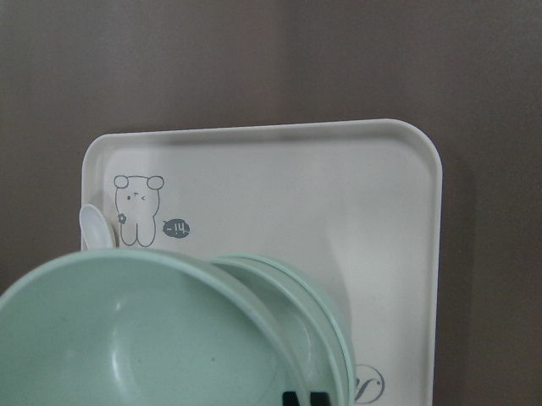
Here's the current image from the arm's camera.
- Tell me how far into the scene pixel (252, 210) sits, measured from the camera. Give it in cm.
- 29.2 cm
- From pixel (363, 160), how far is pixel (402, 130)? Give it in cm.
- 3.1 cm
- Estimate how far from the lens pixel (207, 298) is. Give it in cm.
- 20.4 cm
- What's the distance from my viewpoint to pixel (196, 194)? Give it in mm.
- 316 mm
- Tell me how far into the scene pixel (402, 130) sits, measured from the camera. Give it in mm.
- 236 mm
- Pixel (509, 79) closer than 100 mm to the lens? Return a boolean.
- False
